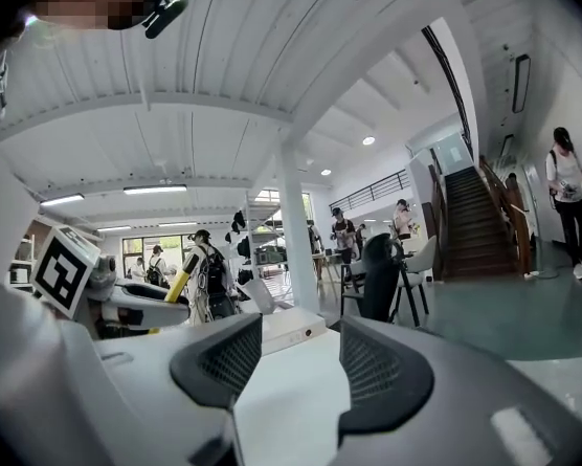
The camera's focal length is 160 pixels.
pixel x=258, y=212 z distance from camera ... 241 centimeters
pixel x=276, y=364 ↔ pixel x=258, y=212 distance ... 220 centimeters
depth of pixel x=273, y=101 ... 153 centimeters
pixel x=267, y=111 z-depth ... 158 centimeters
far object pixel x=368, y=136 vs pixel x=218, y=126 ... pixel x=368, y=136
